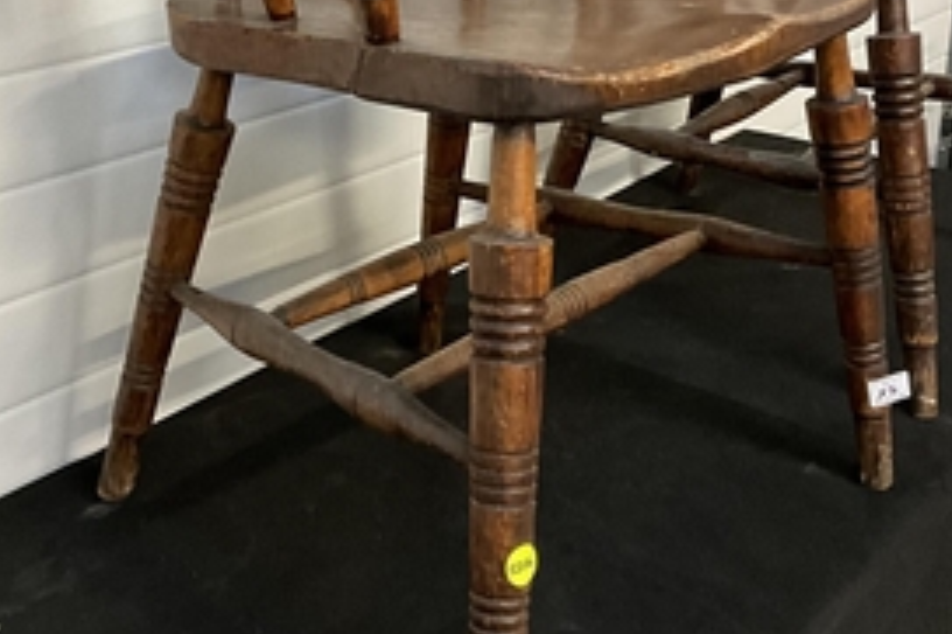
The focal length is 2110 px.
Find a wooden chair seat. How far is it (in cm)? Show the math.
Position in the image: (533, 29)
Edges: (176, 43), (869, 8)
Apparent span = √((869 - 176)² + (43 - 8)²) = 694 px
Real span ≈ 43.8 cm
Depth = focal length × real span / apparent span = 2110 × 43.8 / 694 = 133.2 cm
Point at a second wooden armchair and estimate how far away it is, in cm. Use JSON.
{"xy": [428, 36], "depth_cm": 130.7}
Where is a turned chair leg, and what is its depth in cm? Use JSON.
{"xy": [502, 460], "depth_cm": 121.0}
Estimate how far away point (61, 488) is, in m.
1.561
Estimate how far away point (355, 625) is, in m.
1.384
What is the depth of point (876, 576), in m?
1.459
